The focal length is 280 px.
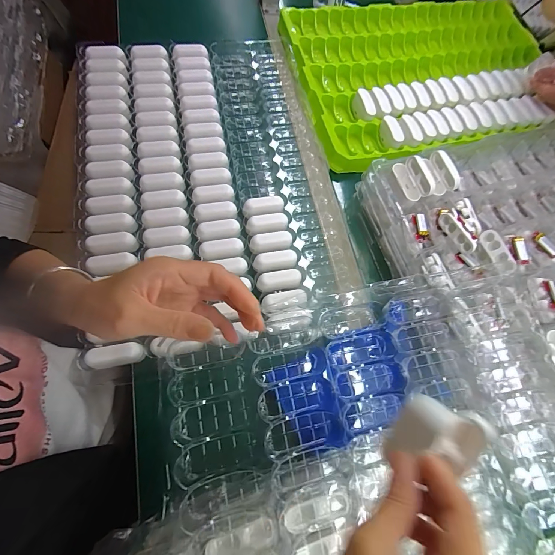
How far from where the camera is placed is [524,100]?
57.0 centimetres

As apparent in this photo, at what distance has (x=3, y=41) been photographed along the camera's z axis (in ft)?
2.449

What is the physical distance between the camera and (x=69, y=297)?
0.228 metres

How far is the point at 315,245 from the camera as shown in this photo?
448 millimetres

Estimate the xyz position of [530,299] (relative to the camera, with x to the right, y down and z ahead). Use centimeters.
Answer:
(35.0, 3.1, 39.2)

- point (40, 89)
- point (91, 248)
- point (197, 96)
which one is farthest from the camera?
point (40, 89)

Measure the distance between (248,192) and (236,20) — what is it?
606mm

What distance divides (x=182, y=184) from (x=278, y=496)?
1.364ft

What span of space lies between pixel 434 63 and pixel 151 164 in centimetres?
62.7

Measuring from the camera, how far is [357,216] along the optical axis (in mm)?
489

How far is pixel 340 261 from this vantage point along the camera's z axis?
17.47 inches

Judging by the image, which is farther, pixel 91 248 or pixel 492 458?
pixel 91 248

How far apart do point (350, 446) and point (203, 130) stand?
496mm

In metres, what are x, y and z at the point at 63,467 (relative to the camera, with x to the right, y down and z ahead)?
(-0.182, 0.161, 0.241)

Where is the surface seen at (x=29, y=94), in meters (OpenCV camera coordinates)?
(-0.699, -0.517, 0.799)

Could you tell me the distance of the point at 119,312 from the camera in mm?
194

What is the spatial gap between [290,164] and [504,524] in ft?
1.758

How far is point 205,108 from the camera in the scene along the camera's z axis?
489mm

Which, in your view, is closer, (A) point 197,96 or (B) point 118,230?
(B) point 118,230

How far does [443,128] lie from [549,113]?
22.8cm

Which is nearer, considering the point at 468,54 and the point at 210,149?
the point at 210,149

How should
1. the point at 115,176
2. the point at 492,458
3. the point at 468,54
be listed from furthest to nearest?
the point at 468,54
the point at 115,176
the point at 492,458

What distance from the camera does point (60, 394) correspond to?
289mm
